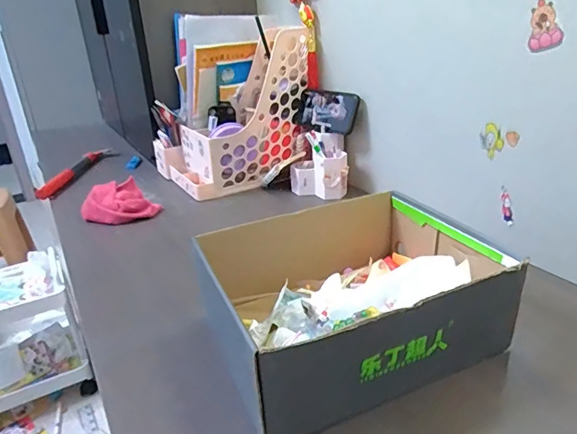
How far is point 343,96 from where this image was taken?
86.9 cm

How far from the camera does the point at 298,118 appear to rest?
0.968 metres

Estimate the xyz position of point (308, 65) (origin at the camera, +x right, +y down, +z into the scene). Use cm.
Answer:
(4.4, -33.1, 96.0)

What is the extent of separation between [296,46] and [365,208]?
487mm

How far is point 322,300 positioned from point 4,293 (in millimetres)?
1359

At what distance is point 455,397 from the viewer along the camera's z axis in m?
0.412

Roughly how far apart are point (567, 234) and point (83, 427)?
4.789 ft

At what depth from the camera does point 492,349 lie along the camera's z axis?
1.472 ft

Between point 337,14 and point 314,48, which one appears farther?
point 314,48

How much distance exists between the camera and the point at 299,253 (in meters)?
0.585

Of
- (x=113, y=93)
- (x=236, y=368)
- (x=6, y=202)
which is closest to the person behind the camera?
(x=236, y=368)

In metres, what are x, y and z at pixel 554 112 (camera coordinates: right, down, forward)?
(0.331, -0.130, 0.546)

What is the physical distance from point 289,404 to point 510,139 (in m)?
0.459

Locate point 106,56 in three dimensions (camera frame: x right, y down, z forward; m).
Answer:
(-0.674, -0.594, 1.625)

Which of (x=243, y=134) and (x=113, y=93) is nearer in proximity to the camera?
(x=243, y=134)

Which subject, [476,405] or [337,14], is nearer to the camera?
[476,405]

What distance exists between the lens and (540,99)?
554mm

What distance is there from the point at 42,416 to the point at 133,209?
102.3 cm

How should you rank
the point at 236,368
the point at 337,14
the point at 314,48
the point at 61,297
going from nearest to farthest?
the point at 236,368, the point at 337,14, the point at 314,48, the point at 61,297

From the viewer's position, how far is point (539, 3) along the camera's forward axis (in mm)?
526

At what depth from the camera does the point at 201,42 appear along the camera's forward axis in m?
0.914

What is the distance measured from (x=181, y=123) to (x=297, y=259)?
1.898 feet

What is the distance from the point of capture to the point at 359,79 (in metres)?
0.828
